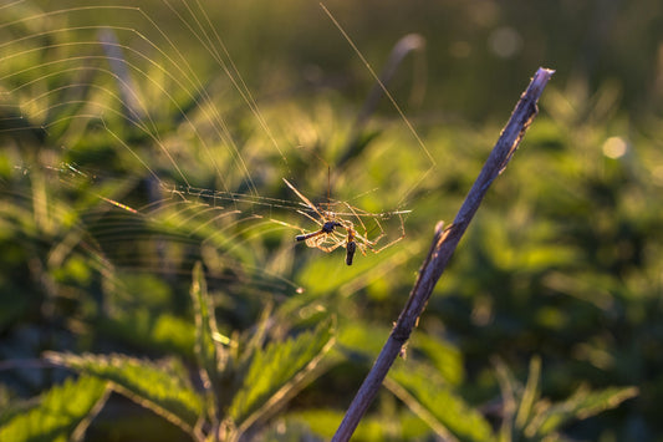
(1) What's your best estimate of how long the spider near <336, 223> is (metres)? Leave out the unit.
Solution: 0.038
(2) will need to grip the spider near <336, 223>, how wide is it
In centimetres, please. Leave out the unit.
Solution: 1.7
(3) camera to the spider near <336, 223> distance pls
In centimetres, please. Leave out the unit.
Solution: 31.3
